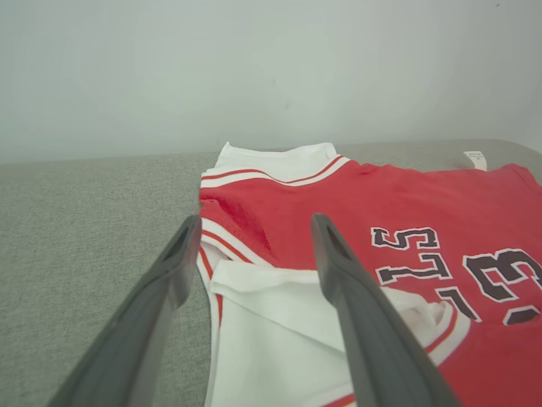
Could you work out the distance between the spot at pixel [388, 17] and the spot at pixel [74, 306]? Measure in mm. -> 556mm
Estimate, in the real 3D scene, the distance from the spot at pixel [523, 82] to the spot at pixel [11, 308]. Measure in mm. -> 940mm
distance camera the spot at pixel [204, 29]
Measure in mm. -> 369mm
